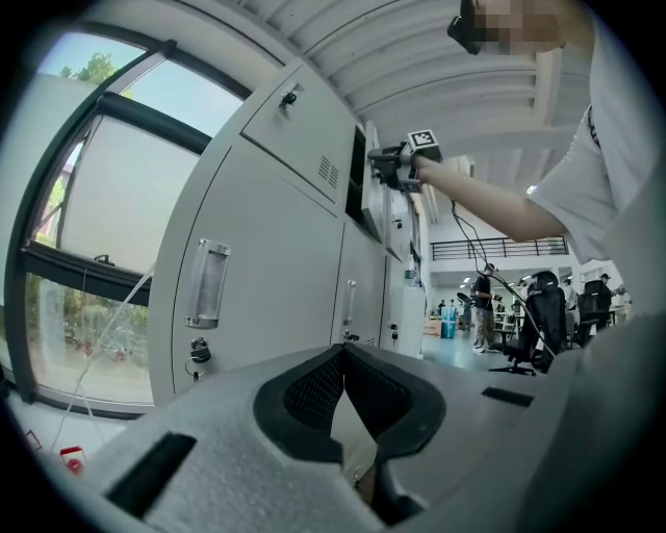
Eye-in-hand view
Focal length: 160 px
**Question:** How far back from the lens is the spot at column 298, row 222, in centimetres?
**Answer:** 28 cm

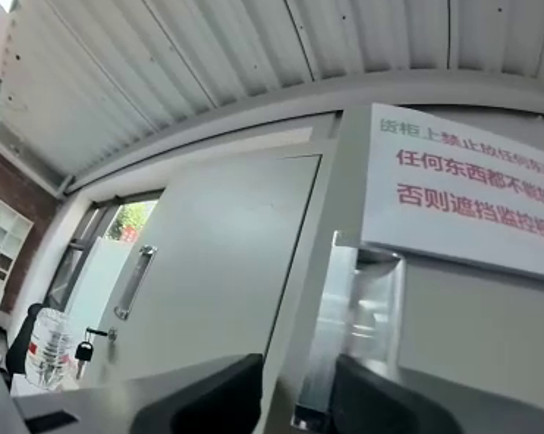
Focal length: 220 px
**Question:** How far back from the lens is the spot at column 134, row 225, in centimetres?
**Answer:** 229 cm

